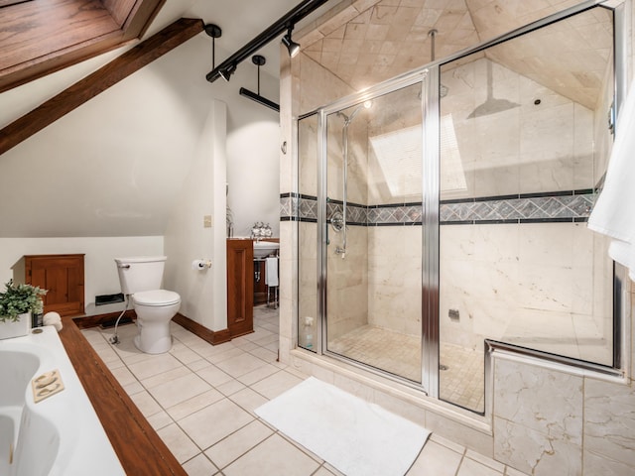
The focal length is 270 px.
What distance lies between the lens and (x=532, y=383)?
44.9 inches

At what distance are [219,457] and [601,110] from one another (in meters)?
2.49

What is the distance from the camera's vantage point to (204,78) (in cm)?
247

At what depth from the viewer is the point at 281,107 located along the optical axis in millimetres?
2193

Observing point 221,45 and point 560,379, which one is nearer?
point 560,379

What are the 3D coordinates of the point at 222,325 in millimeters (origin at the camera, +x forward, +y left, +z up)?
(2557, 888, -823)

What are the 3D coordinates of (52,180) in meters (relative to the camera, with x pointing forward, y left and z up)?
(2.36, 2.29, 0.49)

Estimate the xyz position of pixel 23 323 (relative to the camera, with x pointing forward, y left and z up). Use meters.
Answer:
(1.49, 1.61, -0.47)

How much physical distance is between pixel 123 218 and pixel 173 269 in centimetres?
74

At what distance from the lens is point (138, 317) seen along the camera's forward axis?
2377mm

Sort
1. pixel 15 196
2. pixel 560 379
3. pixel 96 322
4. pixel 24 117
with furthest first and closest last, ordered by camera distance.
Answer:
pixel 96 322
pixel 15 196
pixel 24 117
pixel 560 379

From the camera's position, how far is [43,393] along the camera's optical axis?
3.38ft

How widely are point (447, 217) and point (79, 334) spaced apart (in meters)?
2.67

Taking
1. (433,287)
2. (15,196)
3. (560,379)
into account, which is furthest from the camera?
(15,196)

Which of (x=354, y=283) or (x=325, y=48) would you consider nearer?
(x=325, y=48)

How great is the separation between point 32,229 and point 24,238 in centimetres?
12

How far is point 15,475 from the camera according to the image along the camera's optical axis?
102 cm

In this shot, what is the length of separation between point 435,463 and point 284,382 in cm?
100

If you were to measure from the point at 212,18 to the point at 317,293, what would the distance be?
2238 mm

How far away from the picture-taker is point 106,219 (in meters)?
2.85

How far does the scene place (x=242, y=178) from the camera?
311 cm

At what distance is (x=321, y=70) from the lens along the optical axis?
232cm
